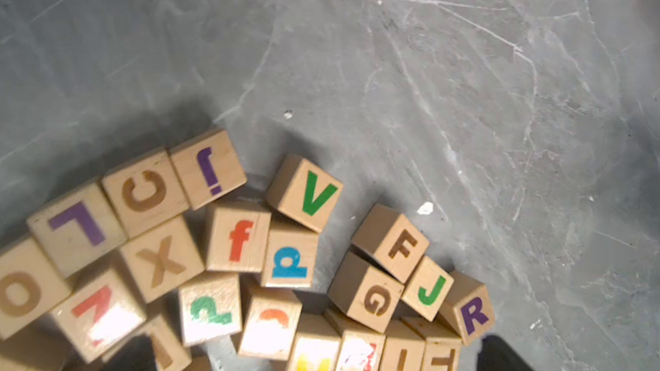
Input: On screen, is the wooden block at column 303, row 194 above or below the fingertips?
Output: Above.
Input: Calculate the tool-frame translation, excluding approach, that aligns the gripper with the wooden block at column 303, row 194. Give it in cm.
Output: 1.0cm left, 3.9cm down.
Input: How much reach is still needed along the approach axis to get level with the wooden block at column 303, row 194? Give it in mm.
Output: Around 115mm.
